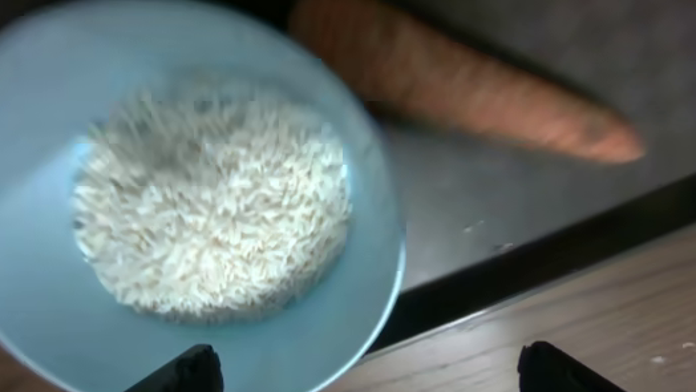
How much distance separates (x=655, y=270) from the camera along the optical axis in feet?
0.575

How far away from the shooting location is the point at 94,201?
145 millimetres

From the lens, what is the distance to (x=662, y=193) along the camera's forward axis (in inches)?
6.45

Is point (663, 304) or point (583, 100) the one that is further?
point (663, 304)

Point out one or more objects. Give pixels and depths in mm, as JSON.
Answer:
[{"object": "pale bowl", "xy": [16, 226], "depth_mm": 130}, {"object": "orange carrot", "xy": [472, 87], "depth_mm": 142}]

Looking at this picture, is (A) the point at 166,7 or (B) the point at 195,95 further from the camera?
(B) the point at 195,95

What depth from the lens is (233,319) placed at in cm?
15.8

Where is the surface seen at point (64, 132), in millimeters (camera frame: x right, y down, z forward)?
(-85, -19, 133)

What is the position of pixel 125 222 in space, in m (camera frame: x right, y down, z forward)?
(-0.074, 0.009, 0.147)

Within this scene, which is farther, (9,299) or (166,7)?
(9,299)

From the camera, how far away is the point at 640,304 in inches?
7.09

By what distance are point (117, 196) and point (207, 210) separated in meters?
0.030

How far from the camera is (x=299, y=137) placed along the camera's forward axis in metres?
0.139

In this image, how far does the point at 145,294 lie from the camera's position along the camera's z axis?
0.502 ft

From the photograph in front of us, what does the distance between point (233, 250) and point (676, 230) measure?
0.573 ft

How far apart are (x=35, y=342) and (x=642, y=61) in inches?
8.49

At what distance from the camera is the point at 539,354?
0.086m

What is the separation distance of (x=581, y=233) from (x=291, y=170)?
0.117m
